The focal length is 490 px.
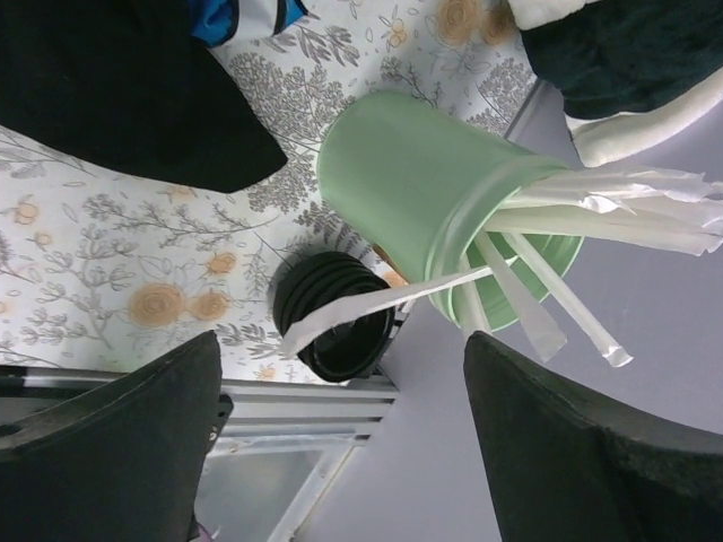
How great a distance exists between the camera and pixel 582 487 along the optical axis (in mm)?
74

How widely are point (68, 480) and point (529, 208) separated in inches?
10.45

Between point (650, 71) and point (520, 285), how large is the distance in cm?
20.4

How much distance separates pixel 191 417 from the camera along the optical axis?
4.59 inches

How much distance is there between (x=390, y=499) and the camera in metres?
0.568

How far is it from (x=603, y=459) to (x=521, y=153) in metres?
0.228

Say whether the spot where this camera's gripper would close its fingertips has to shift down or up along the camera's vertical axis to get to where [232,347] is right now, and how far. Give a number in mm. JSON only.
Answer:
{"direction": "down", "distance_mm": 45}

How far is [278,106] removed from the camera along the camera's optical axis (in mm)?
322

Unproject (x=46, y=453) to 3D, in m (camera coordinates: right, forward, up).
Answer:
(-0.040, 0.060, -0.023)

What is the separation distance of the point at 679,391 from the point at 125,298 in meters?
0.424

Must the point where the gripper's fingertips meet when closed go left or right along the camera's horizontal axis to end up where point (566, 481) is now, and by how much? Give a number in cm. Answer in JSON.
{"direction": "right", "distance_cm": 4.0}

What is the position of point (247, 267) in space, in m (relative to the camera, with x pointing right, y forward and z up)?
(-0.088, 0.377, 0.003)

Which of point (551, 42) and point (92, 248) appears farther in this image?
point (551, 42)

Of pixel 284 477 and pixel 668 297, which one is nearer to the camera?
pixel 668 297

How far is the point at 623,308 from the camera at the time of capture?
42.7cm

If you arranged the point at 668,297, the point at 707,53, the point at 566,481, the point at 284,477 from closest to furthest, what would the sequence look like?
the point at 566,481 → the point at 707,53 → the point at 668,297 → the point at 284,477

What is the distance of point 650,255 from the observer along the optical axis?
1.376 ft

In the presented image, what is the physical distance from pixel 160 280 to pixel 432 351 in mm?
326

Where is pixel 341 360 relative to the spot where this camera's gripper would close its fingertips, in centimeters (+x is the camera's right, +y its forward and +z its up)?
(-1.0, 24.0, -5.2)

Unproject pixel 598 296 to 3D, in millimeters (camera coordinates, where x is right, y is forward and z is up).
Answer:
(212, 444, -23)

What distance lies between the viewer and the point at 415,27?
1.125 ft

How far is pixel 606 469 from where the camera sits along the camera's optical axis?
6.8cm

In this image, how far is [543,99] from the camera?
0.456 metres

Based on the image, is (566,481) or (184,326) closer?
(566,481)

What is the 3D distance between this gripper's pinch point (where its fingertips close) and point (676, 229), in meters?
0.170

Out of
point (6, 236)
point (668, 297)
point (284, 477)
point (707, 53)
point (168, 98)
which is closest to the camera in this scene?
point (168, 98)

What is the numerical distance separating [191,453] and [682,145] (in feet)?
1.506
